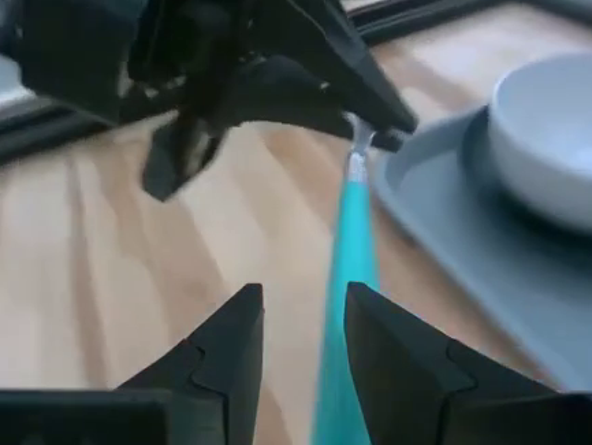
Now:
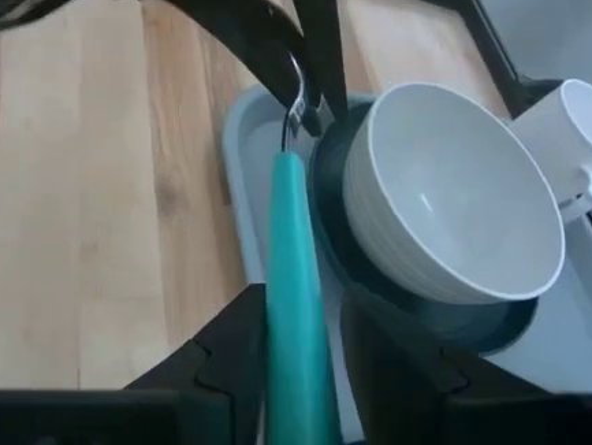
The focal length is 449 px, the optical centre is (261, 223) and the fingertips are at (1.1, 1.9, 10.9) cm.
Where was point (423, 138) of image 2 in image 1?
[555, 105]
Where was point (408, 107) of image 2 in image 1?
[525, 87]
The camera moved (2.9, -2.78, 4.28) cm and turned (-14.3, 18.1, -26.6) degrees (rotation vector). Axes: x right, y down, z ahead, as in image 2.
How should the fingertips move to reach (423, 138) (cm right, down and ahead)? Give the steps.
Match in image 1: (555, 105)
Lens distortion: small
Corrected for the turn = (555, 105) rotated by (14.3, -18.1, 26.6) degrees = (439, 113)
Parallax in y = 113 - 138 = -25 px
Pixels from centre = 113 - 223 = -110 px
Depth = (focal length × move down - pixels from centre × move ahead) / parallax = (449 × (-2.78) - (-110) × 4.28) / (-25) = (-1248.22 - (-470.8)) / (-25) = -777.42 / (-25) = 31.1 cm
Right of the camera = (x - centre x) × depth / focal length = (423 - 261) × 31.1 / 449 = 11.2 cm
Down from the camera = (y - centre y) × depth / focal length = (138 - 223) × 31.1 / 449 = -5.9 cm
From the fingertips = (right, down, depth) - fingertips = (11.2, -5.9, 31.1) - (1.1, 1.9, 10.9) = (10.1, -7.8, 20.2) cm
Between the fingers? no
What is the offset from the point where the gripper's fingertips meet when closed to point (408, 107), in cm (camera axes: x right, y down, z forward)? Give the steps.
Match in image 1: (525, 87)
Lens distortion: small
Corrected for the turn = (525, 87) rotated by (14.3, -18.1, 26.6) degrees = (428, 84)
Parallax in y = 84 - 107 = -23 px
Pixels from centre = 84 - 223 = -139 px
Depth = (focal length × move down - pixels from centre × move ahead) / parallax = (449 × (-2.78) - (-139) × 4.28) / (-23) = (-1248.22 - (-594.92)) / (-23) = -653.3 / (-23) = 28.4 cm
Right of the camera = (x - centre x) × depth / focal length = (408 - 261) × 28.4 / 449 = 9.3 cm
Down from the camera = (y - centre y) × depth / focal length = (107 - 223) × 28.4 / 449 = -7.3 cm
From the fingertips = (right, down, depth) - fingertips = (9.3, -7.3, 28.4) - (1.1, 1.9, 10.9) = (8.2, -9.2, 17.5) cm
Between the fingers? no
